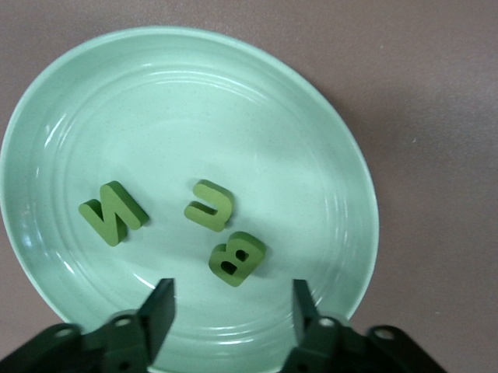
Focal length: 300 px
At which pixel can you see the pale green plate, and how far away, in inches?
=> [326, 155], 6 in
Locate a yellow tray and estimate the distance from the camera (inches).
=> I can't answer that: there isn't a yellow tray in the photo.
